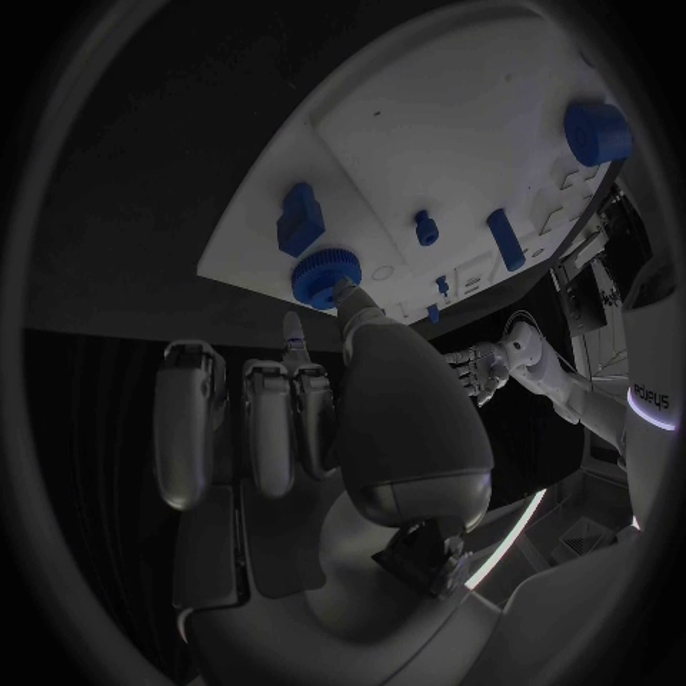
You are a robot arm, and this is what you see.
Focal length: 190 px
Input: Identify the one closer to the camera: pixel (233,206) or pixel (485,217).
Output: pixel (233,206)
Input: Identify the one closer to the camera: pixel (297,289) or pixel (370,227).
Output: pixel (370,227)
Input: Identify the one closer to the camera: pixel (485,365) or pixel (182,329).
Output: pixel (182,329)
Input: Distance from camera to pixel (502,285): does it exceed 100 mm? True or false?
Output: true
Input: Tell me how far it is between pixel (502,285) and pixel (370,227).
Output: 388 mm
